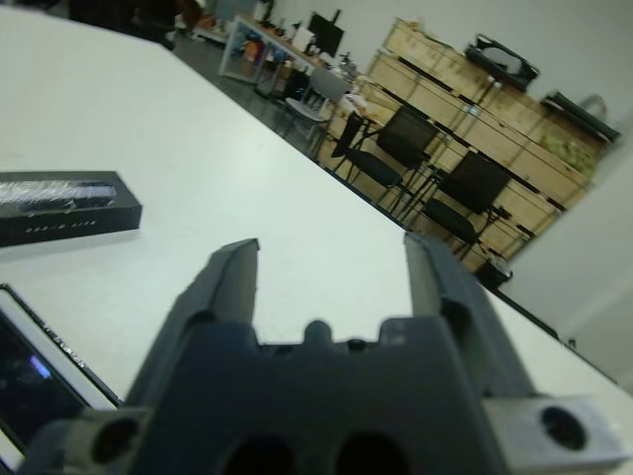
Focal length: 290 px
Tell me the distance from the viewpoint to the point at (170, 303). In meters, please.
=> 0.22 m
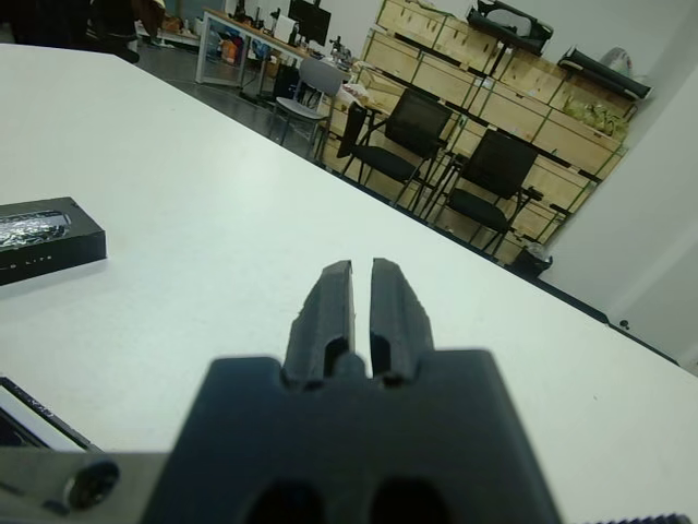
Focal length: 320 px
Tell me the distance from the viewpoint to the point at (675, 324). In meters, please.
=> 2.02 m
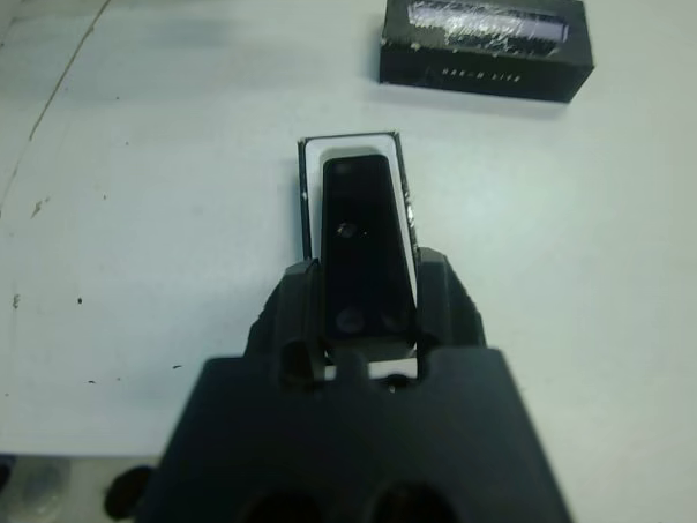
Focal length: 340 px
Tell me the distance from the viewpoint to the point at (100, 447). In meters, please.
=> 0.14 m
